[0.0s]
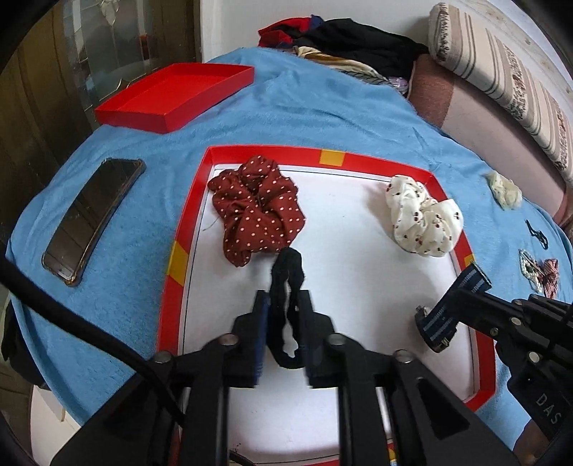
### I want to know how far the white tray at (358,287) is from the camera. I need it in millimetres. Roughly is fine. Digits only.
157

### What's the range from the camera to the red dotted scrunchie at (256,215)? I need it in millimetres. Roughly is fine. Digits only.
143

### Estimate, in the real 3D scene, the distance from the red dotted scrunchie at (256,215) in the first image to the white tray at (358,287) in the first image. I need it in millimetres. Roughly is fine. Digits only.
91

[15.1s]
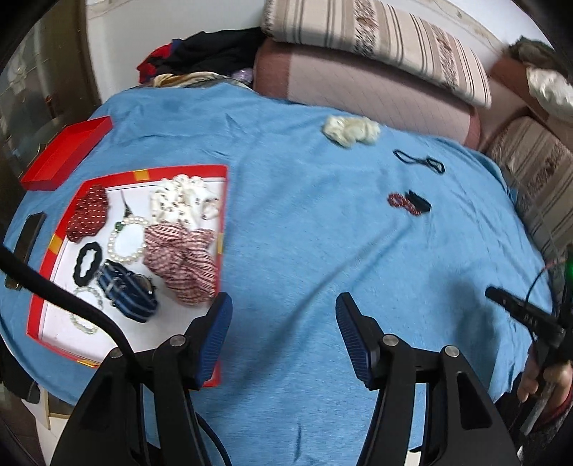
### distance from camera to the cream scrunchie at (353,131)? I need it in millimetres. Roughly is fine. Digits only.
379

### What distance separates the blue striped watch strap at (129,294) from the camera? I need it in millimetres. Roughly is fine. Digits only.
141

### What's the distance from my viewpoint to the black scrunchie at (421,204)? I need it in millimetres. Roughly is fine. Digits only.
314

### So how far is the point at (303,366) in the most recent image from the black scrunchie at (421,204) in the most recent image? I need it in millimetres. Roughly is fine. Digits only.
305

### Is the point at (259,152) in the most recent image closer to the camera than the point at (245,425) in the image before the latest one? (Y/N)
N

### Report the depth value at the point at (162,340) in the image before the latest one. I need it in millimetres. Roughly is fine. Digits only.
104

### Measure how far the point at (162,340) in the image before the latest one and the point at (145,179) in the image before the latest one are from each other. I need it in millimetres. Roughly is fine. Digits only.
177

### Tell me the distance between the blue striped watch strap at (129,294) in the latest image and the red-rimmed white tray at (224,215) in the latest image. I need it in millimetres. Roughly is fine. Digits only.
154

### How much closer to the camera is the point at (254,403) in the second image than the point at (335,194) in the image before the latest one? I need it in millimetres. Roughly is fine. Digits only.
49

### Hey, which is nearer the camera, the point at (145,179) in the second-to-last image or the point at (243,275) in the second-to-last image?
point at (243,275) in the second-to-last image

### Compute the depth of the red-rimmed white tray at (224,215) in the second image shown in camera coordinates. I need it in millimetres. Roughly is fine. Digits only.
267

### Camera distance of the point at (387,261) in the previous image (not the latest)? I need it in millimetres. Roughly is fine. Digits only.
172

